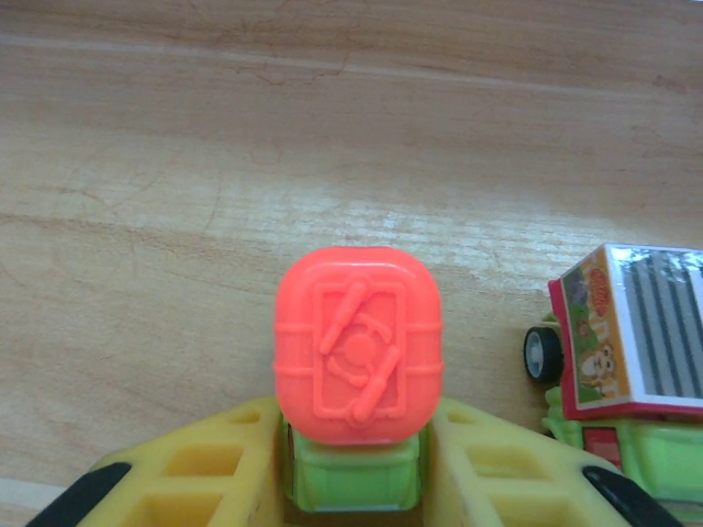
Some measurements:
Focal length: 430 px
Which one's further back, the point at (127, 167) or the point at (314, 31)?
The point at (314, 31)
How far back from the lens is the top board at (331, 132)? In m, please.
0.135 meters
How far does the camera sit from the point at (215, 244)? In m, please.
0.119 meters
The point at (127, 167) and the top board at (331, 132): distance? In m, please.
0.063 meters
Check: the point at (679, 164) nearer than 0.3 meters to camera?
Yes
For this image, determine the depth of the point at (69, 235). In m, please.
0.120 meters
